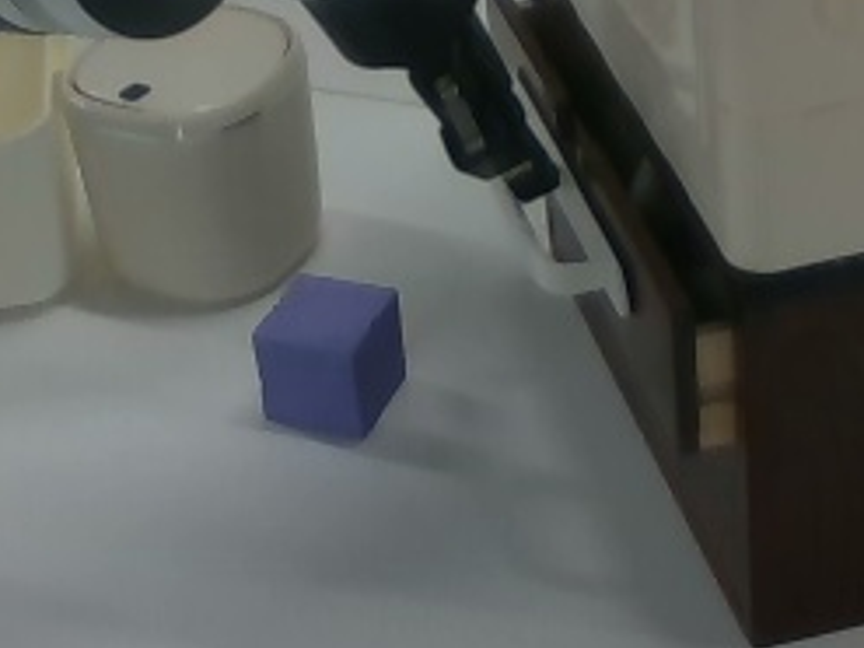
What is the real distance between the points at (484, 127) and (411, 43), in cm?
5.0
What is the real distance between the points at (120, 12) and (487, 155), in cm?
21.3
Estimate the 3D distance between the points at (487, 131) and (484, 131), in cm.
0.3
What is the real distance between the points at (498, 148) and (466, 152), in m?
0.014
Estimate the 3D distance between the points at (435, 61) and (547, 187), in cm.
11.8
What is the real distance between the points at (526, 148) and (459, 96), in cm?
5.0
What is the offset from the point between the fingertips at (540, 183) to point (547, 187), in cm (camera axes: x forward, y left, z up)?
-1.7, -0.2, -0.2
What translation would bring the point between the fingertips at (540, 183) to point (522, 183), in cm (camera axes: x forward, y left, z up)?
-2.1, 1.0, 0.0
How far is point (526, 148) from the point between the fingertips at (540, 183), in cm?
6.6
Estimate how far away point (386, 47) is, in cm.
91.0
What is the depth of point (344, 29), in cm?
90.8
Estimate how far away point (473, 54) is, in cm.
94.1
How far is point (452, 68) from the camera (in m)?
0.920
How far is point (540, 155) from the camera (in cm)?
100.0
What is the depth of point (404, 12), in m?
0.899
